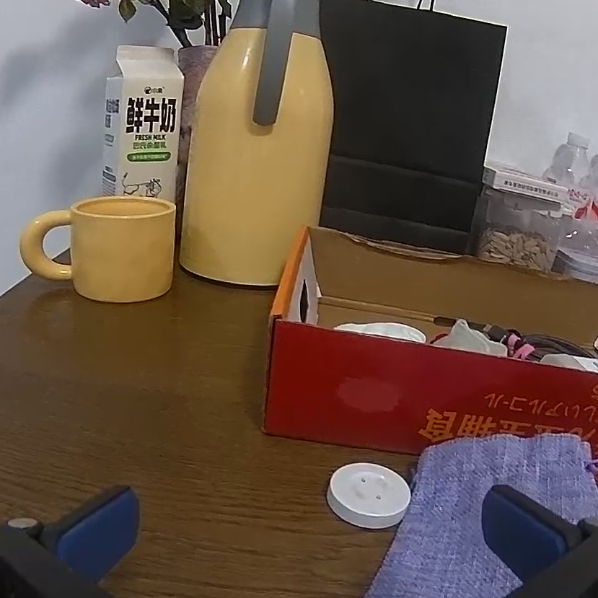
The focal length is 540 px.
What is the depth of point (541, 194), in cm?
57.0
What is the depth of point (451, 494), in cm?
24.1
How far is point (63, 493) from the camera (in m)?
0.23
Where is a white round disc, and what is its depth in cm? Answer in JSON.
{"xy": [368, 495], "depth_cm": 25.3}
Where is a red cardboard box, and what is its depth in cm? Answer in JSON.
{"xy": [344, 387], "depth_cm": 28.2}
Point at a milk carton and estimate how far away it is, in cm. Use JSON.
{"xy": [143, 85], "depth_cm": 50.8}
